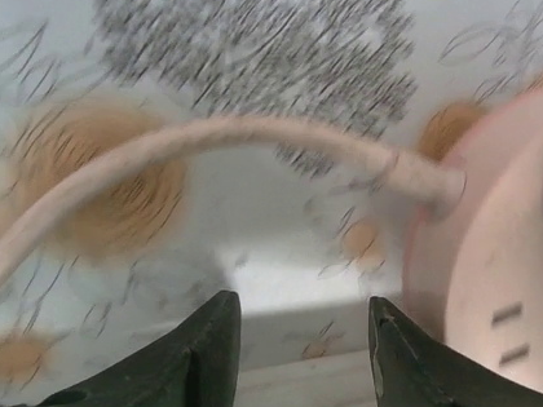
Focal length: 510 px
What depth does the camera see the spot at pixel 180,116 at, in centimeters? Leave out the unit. 13.0
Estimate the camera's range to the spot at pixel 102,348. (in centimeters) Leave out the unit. 14.3
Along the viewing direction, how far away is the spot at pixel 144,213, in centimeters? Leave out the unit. 13.4
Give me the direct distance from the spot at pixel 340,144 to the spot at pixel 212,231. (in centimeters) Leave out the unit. 4.3
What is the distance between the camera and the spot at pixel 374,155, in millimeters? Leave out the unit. 137
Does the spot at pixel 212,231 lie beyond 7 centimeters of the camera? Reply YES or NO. YES.
